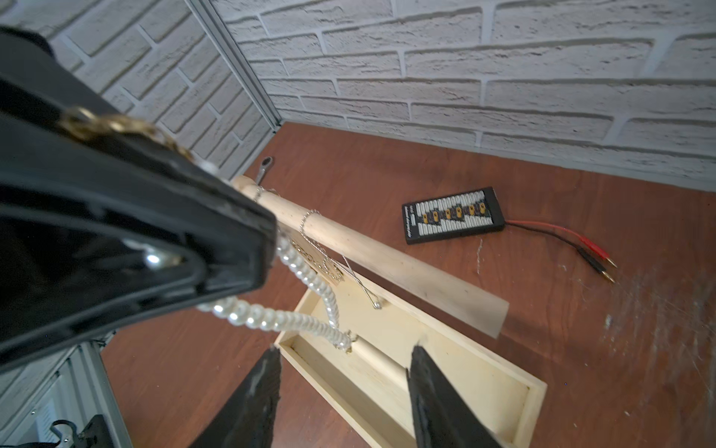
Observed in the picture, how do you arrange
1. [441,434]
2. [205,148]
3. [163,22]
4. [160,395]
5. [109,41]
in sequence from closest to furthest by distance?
1. [441,434]
2. [160,395]
3. [109,41]
4. [163,22]
5. [205,148]

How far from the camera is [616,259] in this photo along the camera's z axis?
311 millimetres

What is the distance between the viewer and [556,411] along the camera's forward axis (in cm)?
26.6

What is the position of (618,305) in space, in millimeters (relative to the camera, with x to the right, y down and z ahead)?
(316, 92, 290)

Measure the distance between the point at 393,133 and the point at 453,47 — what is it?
0.208 metres

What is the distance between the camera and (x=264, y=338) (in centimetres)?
42.4

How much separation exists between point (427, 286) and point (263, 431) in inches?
3.66

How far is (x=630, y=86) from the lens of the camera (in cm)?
29.6

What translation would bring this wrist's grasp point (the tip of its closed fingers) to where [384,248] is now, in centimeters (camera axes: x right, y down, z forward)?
(2.3, -3.4, 5.8)

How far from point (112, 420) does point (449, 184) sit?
0.722 metres

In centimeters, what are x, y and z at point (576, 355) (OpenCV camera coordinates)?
(26.0, 14.2, 28.1)

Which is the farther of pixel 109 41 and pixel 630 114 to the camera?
pixel 109 41

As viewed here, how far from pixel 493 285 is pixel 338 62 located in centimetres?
46.9

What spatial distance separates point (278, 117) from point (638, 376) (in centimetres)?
85.8

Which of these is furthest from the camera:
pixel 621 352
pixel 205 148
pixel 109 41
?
pixel 205 148

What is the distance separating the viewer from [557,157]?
1.321ft

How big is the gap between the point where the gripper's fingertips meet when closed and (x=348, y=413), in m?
0.266

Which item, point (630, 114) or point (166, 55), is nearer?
point (630, 114)

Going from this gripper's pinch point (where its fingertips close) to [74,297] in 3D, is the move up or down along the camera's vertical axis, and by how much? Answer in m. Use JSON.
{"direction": "up", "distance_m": 0.033}

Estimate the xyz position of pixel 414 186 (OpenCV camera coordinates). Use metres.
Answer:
(0.128, -0.059, 0.469)

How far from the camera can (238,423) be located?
0.205 feet

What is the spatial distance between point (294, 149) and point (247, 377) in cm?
62.8

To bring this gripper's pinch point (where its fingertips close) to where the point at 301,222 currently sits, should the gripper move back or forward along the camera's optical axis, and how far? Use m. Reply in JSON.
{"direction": "forward", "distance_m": 0.093}

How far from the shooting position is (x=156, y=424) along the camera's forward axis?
0.416m

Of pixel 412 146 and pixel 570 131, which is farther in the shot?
pixel 412 146

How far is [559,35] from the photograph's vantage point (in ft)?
0.961

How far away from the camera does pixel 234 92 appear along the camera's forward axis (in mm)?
691
